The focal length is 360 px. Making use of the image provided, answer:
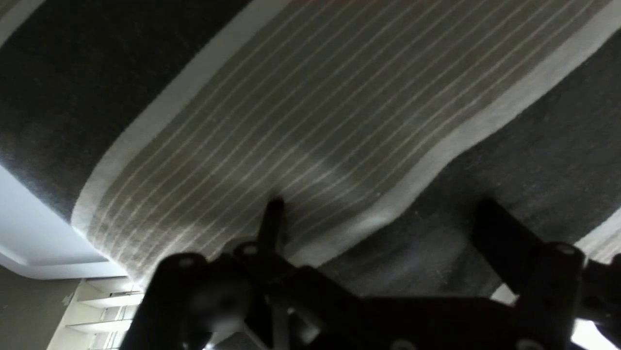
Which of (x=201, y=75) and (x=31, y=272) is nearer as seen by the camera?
(x=201, y=75)

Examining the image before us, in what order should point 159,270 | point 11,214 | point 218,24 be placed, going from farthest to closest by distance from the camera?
point 11,214, point 218,24, point 159,270

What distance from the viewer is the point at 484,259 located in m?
0.169

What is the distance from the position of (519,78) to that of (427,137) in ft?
0.125

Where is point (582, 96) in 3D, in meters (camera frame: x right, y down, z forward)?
(0.103, -0.030, 0.135)

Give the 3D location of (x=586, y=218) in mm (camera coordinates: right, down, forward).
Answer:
(127, 20, 165)

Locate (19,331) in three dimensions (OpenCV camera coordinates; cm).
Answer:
(-46.6, 24.7, 56.7)

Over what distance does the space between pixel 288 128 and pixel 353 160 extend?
0.028 m

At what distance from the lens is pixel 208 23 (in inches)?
5.20

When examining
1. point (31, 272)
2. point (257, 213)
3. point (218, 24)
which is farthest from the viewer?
point (31, 272)

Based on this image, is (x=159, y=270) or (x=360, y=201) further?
(x=360, y=201)

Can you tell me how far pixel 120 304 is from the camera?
0.651m

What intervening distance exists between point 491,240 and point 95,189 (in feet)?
0.567

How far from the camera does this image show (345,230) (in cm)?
15.2

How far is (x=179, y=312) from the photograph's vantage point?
86 millimetres

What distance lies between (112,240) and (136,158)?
0.048m

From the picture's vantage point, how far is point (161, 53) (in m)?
0.138

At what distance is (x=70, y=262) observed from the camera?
1.910 ft

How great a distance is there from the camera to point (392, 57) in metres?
0.129

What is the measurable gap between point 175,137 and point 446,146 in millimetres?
106

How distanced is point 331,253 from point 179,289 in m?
0.076

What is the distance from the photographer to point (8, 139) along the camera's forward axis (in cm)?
16.7

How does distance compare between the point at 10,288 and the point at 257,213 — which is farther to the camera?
the point at 10,288
